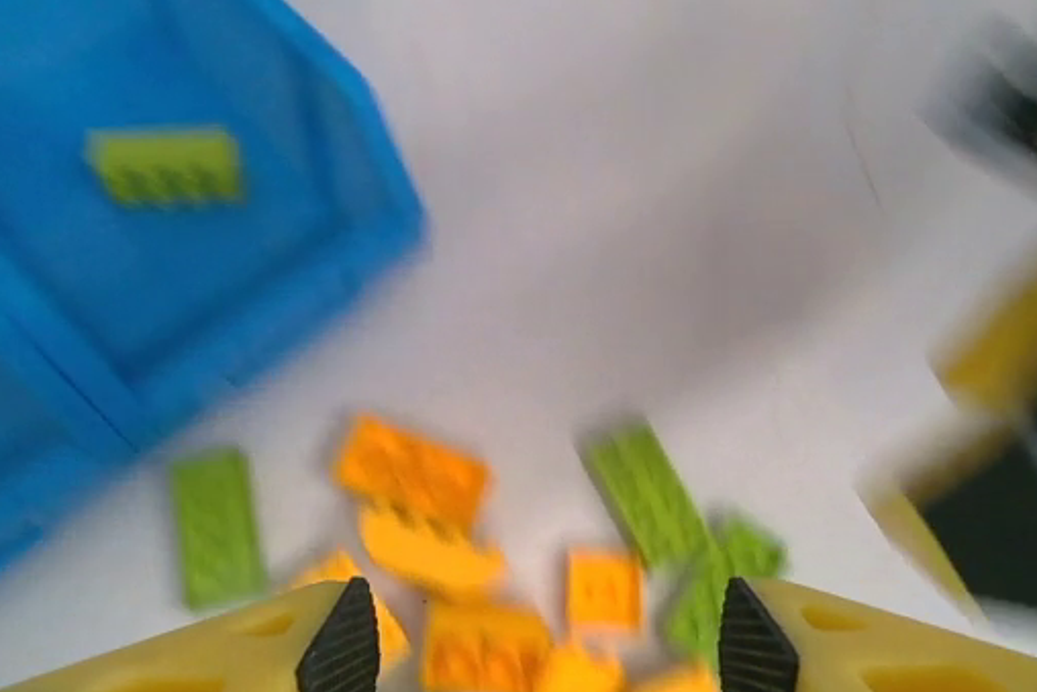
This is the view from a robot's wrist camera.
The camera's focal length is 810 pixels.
1. For a narrow frame that holds only half the photo, left or right, which half should go in so the lime green brick at (x=172, y=168) is included?
left
2. From the camera's viewpoint, should the small green lego at (x=213, y=480) be moved left or right to close the sideways gap to the orange lego at (x=390, y=464)?
right
3. After an up-down flip of the picture, where would the orange lego at (x=390, y=464) sit relative to the lime green brick at (x=172, y=168): left or right?
right
4. Turning the image 90 degrees counterclockwise, in which half would the small green lego at (x=213, y=480) land, bottom or top?
bottom
